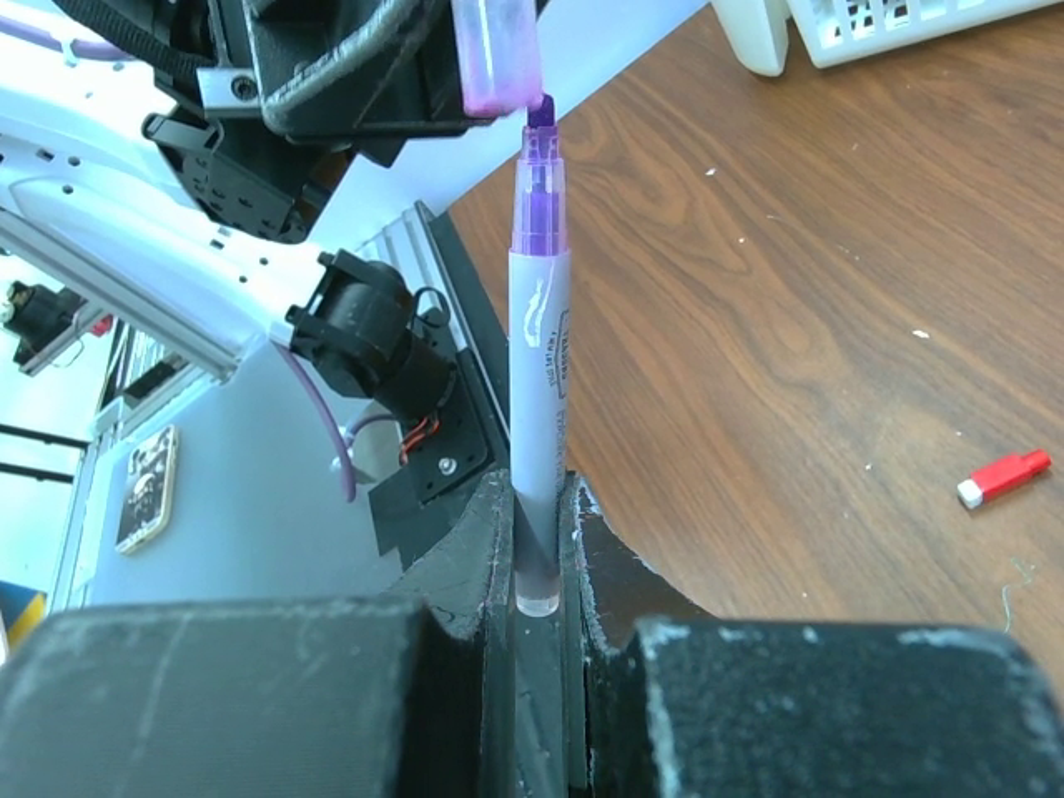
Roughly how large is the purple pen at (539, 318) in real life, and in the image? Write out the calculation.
Actual size ≈ 9.2 cm
Endpoints: (539, 108), (539, 615)
Apparent size = 615 − 108 = 507 px
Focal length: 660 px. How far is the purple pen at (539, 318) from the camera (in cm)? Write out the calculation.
Depth = focal length × actual size ÷ apparent size = 660 × 9.2 ÷ 507 = 12.0 cm
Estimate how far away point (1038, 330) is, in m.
0.344
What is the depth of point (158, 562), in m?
0.664
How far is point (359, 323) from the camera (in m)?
0.449
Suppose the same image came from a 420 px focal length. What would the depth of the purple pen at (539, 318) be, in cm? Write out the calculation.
Depth = focal length × actual size ÷ apparent size = 420 × 9.2 ÷ 507 = 7.6 cm
